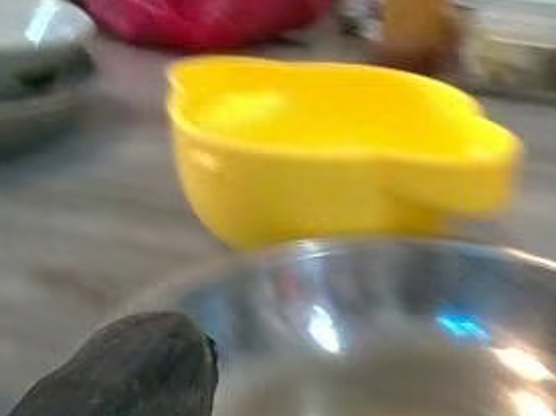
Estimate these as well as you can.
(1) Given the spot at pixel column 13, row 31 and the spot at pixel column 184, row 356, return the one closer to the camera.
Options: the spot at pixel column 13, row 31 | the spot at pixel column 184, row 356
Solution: the spot at pixel column 184, row 356
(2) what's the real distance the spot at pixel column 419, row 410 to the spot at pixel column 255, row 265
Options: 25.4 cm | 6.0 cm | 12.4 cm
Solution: 6.0 cm
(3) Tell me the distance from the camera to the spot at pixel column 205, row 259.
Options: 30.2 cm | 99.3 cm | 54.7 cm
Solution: 30.2 cm
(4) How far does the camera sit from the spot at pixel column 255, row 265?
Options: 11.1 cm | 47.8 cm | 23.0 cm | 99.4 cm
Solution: 23.0 cm
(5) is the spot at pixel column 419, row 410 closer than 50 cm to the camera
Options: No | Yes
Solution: Yes
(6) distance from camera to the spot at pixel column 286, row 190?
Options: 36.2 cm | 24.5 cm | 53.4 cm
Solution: 24.5 cm
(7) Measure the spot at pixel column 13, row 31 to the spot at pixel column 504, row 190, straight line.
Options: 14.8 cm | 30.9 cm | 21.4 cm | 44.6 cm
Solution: 30.9 cm
